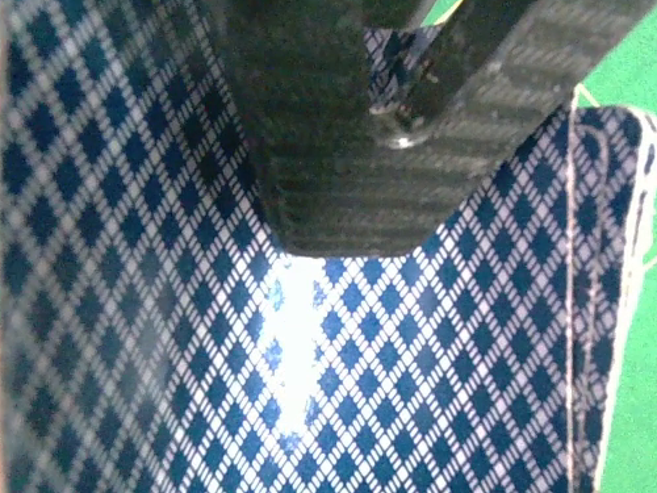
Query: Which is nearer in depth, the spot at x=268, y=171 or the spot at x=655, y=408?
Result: the spot at x=268, y=171
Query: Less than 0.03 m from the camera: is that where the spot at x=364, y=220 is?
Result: no
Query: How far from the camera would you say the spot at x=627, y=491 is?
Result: 0.226 m
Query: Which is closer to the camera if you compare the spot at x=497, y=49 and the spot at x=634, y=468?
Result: the spot at x=497, y=49
